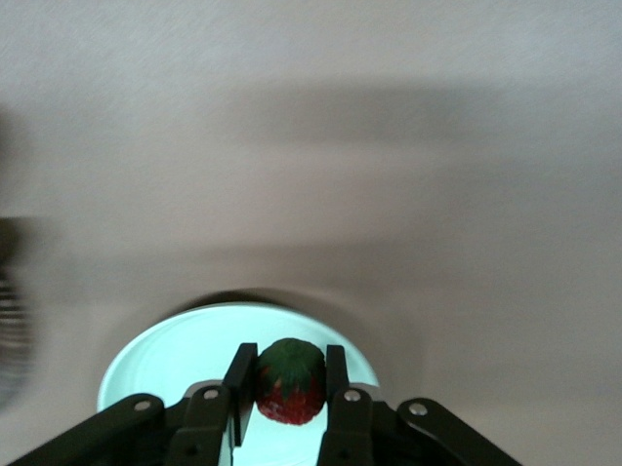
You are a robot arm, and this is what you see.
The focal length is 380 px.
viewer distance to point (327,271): 26.0 cm
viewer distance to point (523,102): 22.4 cm
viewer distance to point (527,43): 21.2 cm
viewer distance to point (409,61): 21.2 cm
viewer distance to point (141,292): 25.7 cm
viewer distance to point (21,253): 24.1 cm
